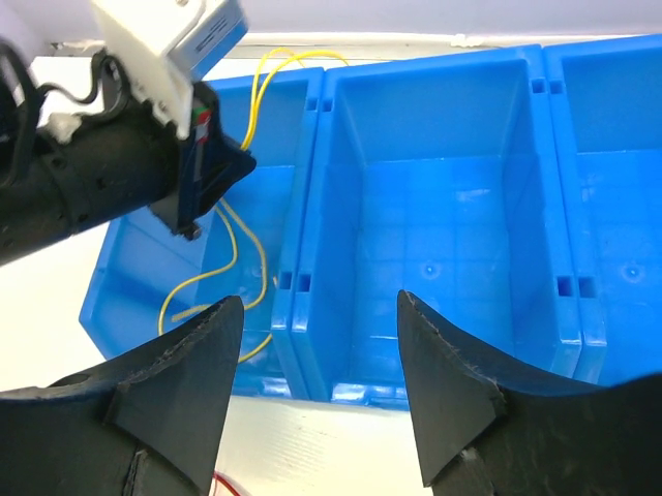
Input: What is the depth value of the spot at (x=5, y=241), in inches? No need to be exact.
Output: 7 in
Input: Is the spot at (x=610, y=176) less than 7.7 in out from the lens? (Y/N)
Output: N
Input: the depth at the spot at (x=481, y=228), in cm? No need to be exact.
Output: 35 cm
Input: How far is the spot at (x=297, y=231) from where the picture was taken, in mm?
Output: 260 mm
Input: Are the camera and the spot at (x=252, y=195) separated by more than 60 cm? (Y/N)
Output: N
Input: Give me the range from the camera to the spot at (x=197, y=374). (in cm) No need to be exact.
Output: 10 cm
